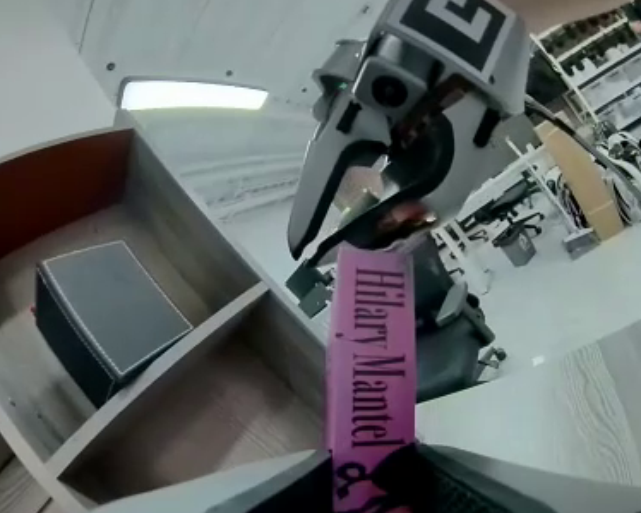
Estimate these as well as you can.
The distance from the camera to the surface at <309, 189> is 0.16 m.
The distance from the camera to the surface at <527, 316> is 1.38 m.
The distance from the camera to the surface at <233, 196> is 3.83 m.
